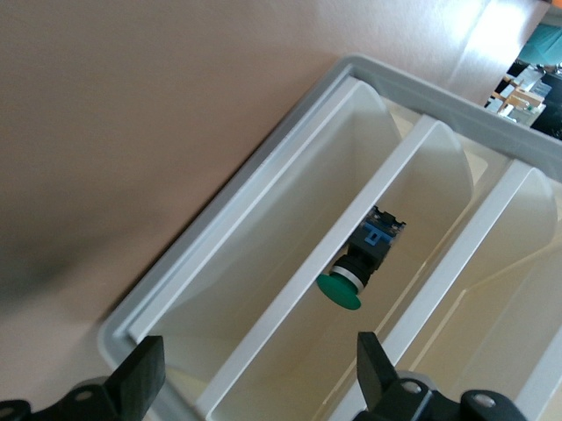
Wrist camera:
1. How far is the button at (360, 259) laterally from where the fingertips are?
2.7 inches right.
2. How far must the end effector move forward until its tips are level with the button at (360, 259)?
3.7 inches.
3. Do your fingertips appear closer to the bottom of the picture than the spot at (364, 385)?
No.
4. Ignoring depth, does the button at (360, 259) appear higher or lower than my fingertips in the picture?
Higher.
